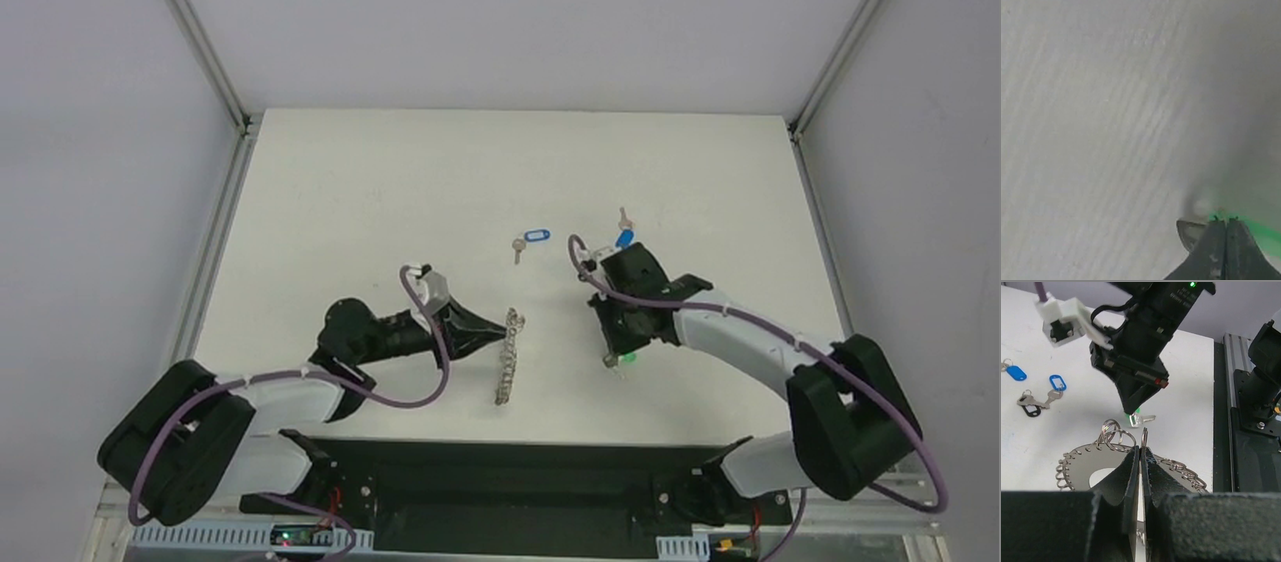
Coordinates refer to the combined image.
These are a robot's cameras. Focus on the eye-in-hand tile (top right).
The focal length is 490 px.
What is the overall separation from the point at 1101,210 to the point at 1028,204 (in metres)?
0.027

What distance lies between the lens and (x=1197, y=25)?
147mm

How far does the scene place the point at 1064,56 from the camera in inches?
6.28

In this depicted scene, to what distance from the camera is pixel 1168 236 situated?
0.178 m

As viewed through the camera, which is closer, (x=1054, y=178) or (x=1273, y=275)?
(x=1273, y=275)

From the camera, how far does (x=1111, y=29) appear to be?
0.502 feet

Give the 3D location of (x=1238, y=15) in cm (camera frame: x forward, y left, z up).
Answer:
(14.3, -2.9, 3.6)

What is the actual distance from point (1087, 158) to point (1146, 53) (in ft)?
0.139

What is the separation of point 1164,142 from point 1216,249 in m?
0.057

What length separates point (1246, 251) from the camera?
110 millimetres

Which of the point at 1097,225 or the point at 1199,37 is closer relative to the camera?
the point at 1199,37

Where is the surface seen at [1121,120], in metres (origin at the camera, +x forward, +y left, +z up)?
(0.164, 0.006, 0.006)

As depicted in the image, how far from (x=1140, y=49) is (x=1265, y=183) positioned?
2.35 inches

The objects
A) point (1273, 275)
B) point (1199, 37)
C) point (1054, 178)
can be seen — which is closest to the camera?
point (1273, 275)

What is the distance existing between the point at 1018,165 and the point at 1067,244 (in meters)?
0.034

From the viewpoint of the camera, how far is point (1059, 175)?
0.581 ft

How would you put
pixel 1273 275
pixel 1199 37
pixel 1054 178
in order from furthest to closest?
pixel 1054 178 > pixel 1199 37 > pixel 1273 275

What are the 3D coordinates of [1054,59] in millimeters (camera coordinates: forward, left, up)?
(161, 26, 24)

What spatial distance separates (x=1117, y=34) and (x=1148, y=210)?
0.201 feet

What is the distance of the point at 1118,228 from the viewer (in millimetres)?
181

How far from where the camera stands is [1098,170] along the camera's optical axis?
17.3cm

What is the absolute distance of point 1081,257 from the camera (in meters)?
0.190

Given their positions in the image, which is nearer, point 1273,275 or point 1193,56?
point 1273,275
